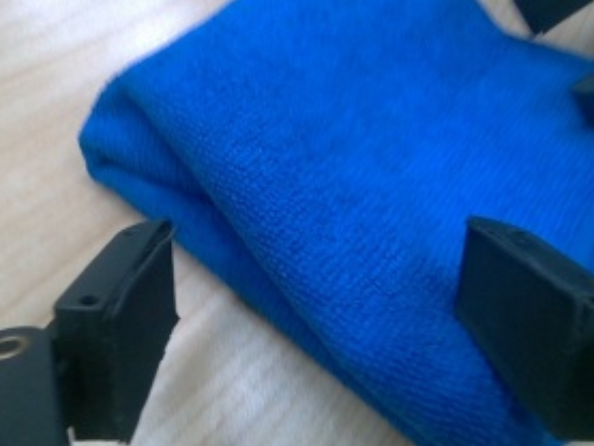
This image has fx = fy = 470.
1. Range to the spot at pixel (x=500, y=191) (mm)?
122
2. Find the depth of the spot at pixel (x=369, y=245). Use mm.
94
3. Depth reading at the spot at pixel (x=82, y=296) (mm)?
67
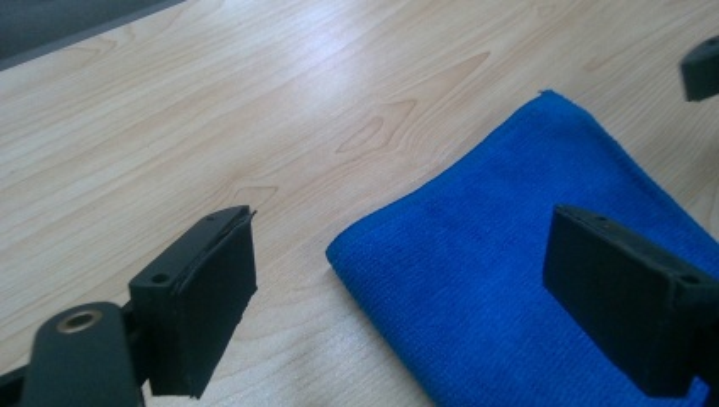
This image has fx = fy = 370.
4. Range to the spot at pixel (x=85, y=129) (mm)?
208
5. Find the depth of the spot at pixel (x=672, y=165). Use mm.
199
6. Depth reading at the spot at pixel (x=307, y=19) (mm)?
265
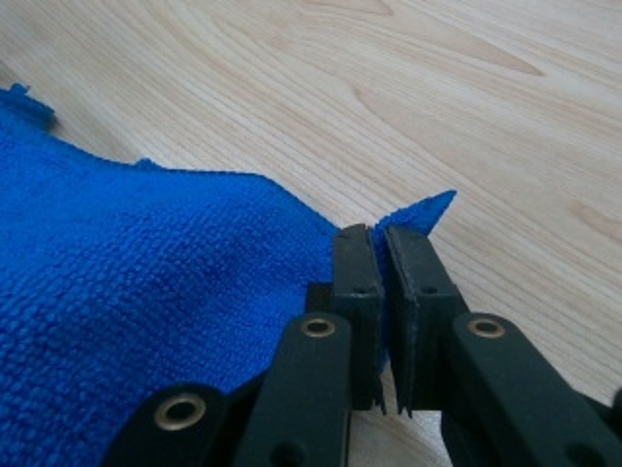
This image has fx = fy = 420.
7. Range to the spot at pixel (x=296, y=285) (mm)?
115
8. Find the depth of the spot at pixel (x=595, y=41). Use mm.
168
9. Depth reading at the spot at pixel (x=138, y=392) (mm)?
94
